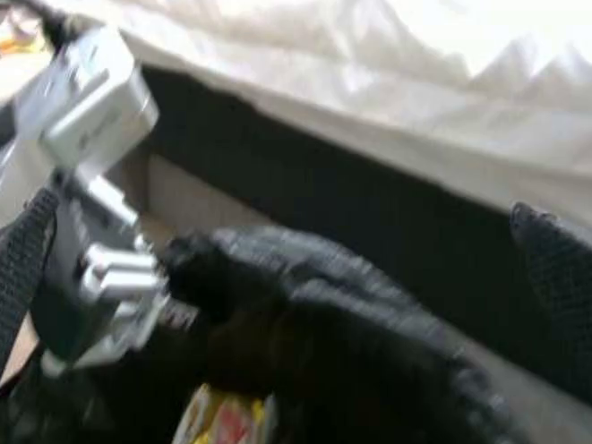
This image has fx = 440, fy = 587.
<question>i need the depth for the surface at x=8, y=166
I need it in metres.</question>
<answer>0.140 m</answer>
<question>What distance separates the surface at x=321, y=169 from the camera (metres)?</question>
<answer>0.493 m</answer>
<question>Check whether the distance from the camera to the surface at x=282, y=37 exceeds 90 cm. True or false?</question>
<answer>false</answer>
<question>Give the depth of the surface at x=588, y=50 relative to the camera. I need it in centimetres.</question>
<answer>31.6 cm</answer>
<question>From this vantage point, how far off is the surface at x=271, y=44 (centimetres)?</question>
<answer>43.2 cm</answer>
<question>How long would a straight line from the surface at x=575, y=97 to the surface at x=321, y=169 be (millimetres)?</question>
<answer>240 mm</answer>
